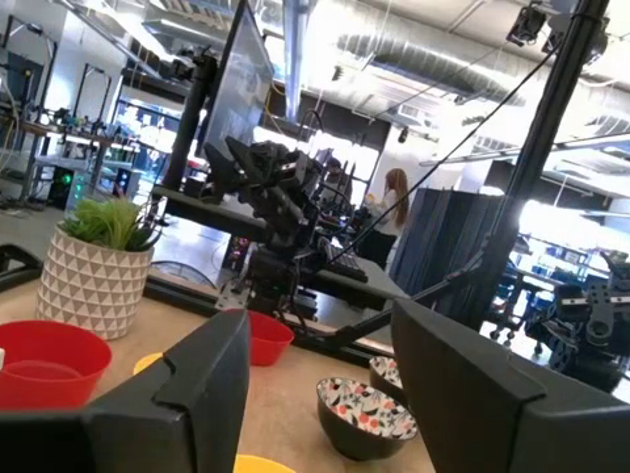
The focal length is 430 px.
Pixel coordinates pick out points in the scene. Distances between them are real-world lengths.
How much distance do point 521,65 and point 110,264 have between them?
14.983ft

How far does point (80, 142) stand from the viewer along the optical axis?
4555 mm

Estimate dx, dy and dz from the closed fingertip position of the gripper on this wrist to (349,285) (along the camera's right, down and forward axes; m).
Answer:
(0.097, 0.124, 1.147)

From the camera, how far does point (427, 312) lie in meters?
0.100

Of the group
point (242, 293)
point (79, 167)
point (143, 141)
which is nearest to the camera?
point (242, 293)

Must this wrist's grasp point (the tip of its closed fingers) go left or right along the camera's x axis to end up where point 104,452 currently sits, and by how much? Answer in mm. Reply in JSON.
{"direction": "left", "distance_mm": 19}

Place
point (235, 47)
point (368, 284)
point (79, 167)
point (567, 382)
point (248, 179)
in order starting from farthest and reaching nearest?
point (79, 167) → point (368, 284) → point (235, 47) → point (248, 179) → point (567, 382)

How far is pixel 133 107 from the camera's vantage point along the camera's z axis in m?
5.052

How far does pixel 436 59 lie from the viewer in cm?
414.8

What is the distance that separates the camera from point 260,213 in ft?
2.241

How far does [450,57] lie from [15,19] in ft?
15.094

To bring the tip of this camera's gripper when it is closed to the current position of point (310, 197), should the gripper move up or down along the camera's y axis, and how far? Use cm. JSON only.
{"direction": "up", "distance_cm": 8.6}

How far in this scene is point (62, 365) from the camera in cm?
43.7

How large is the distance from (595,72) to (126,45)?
500.3 centimetres

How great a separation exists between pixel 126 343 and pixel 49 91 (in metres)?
5.329

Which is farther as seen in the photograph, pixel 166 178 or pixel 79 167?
pixel 79 167

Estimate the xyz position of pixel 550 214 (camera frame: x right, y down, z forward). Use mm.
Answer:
(2790, -258, 5305)

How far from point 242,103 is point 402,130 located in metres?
4.598

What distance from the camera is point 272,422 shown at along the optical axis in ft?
1.599

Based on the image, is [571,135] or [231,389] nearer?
[231,389]

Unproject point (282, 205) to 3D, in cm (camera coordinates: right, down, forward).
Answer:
(-5.3, -4.8, 66.9)

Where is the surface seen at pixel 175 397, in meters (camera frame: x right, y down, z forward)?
(-0.020, 0.023, 0.059)

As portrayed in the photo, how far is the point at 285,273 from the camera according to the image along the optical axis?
0.762 m

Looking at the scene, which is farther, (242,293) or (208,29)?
(208,29)

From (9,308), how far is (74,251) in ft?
0.427

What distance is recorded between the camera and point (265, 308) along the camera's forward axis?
783mm

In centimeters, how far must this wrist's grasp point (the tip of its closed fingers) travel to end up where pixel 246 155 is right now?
51.6
